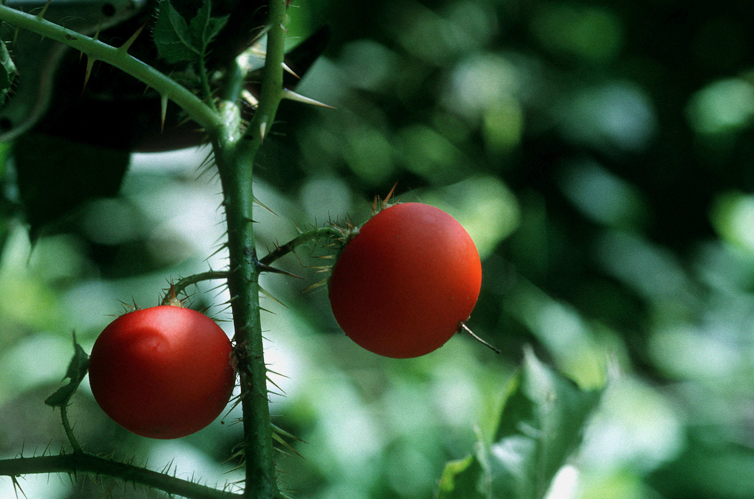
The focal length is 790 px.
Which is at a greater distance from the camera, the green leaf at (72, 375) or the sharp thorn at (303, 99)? The sharp thorn.
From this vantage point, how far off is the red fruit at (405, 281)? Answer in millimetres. 127 millimetres.
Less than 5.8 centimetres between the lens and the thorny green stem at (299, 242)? No.
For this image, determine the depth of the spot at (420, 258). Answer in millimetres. 127 millimetres.
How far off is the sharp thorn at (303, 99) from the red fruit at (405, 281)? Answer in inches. 1.8 inches.
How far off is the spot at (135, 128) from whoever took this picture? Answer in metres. 0.172 metres.
